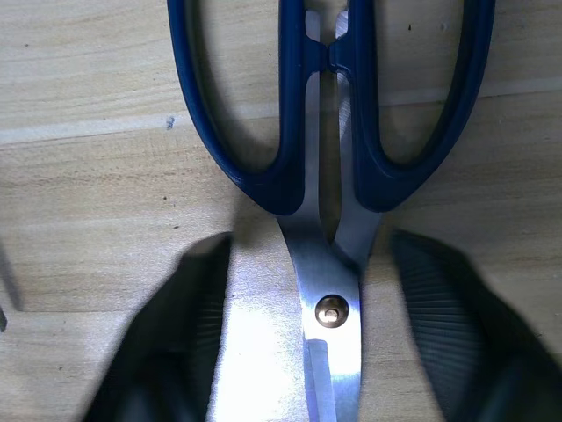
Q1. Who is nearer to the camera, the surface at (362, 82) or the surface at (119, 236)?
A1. the surface at (362, 82)

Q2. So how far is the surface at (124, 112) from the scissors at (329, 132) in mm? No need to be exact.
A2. 66 mm

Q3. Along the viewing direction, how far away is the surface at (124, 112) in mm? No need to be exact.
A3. 111 mm

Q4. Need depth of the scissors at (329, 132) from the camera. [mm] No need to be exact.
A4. 101 mm

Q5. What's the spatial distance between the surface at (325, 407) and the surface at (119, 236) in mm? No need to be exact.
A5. 88 mm

